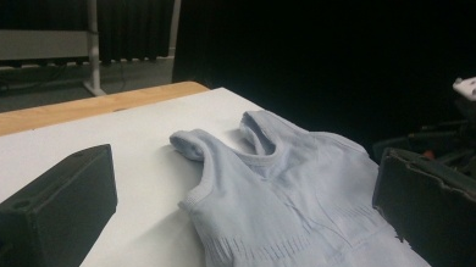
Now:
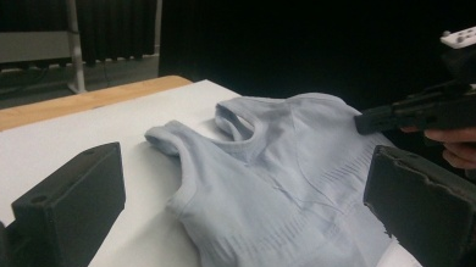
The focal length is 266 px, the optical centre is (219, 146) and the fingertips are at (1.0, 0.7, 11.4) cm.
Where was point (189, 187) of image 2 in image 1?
[205, 188]
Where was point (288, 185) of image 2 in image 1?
[301, 205]
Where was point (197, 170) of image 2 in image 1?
[215, 175]
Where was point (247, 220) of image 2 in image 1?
[251, 228]
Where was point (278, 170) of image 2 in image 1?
[295, 189]
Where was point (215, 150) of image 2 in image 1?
[236, 161]
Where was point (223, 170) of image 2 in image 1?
[240, 179]
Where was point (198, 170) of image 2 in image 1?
[217, 175]
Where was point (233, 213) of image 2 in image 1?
[239, 219]
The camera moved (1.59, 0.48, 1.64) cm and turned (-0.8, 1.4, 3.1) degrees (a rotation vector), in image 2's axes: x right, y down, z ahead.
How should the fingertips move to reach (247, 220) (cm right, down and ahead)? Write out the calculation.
Match in image 1: (251, 228)
Lens distortion: too large to triangulate
Depth ≈ 23.1 cm
Right of the camera = (x - centre x) * depth / focal length = (247 - 219) * 23.1 / 266 = 2.4 cm
Down from the camera = (y - centre y) * depth / focal length = (220 - 146) * 23.1 / 266 = 6.4 cm
Offset = (right, down, depth) - fingertips = (2.4, 6.4, 23.1) - (1.0, 0.7, 11.4) = (1.4, 5.7, 11.7) cm
Between the fingers? no
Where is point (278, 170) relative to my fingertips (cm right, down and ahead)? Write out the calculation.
Match in image 1: (295, 189)
Lens distortion: small, but the shift is too small to rely on once the turn is undone
Depth ≈ 31.5 cm
Right of the camera = (x - centre x) * depth / focal length = (278 - 219) * 31.5 / 266 = 7.0 cm
Down from the camera = (y - centre y) * depth / focal length = (170 - 146) * 31.5 / 266 = 2.8 cm
Offset = (right, down, depth) - fingertips = (7.0, 2.8, 31.5) - (1.0, 0.7, 11.4) = (6.0, 2.1, 20.1) cm
Between the fingers? no
